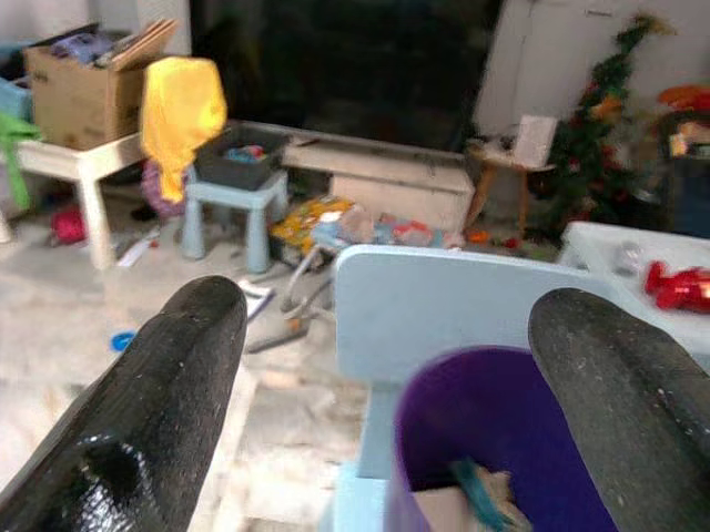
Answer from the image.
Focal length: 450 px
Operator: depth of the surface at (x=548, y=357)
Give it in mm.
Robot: 92 mm
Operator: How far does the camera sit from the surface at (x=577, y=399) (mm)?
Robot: 82 mm
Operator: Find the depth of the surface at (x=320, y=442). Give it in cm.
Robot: 107.8 cm
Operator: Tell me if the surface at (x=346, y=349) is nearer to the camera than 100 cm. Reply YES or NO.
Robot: YES
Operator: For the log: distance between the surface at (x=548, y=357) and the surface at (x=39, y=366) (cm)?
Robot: 140.9 cm
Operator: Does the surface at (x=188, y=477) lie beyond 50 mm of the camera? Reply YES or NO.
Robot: YES
